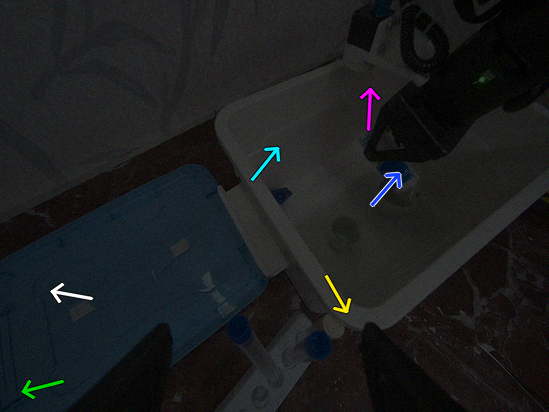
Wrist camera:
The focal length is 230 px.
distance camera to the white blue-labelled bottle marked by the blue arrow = 28.4 cm.
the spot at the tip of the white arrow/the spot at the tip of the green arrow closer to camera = The spot at the tip of the green arrow.
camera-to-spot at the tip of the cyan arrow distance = 32.6 cm.
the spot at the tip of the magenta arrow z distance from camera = 35.6 cm.
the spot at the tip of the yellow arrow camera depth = 15.6 cm.
